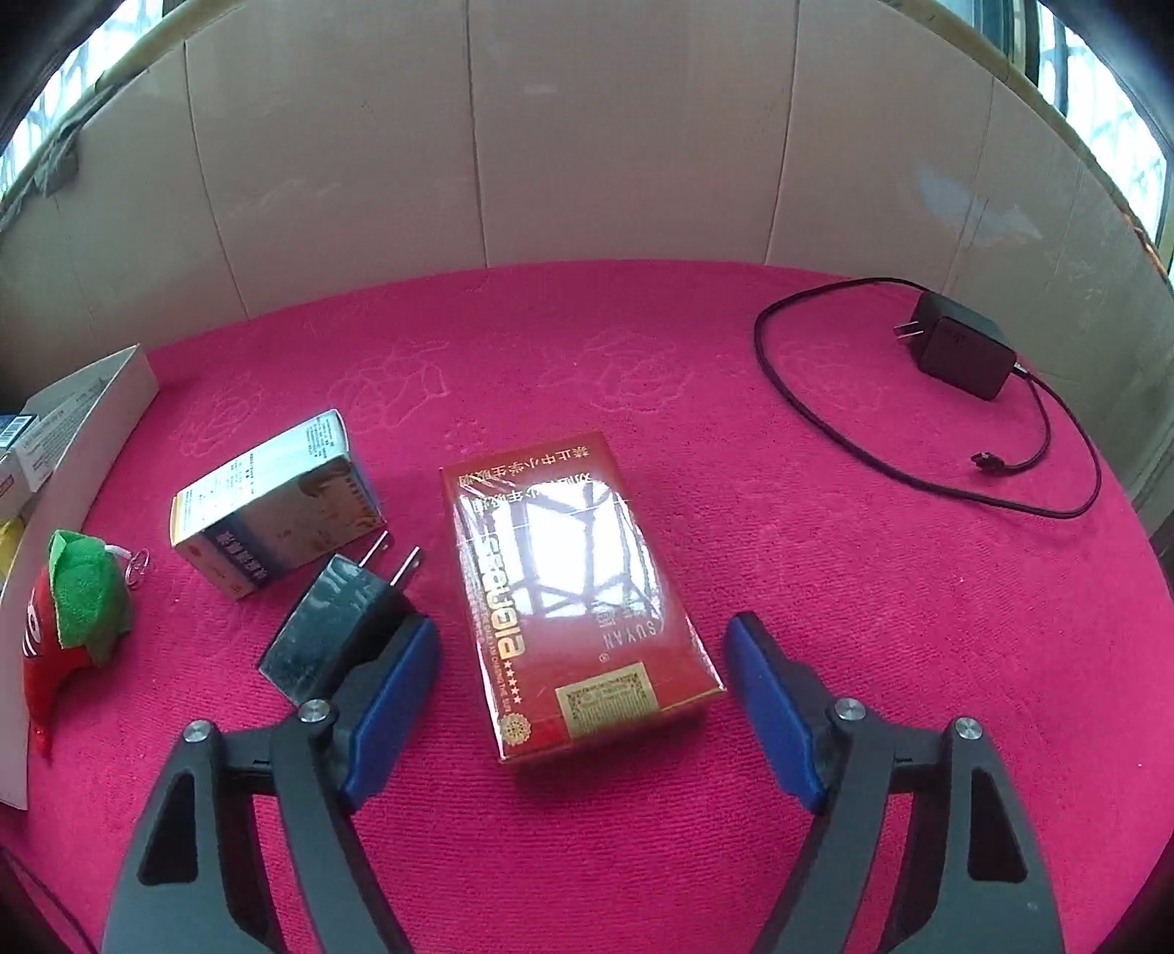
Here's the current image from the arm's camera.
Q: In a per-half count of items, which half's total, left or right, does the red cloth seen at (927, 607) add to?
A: right
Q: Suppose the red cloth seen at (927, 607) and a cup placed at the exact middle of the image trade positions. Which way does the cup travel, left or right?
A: right
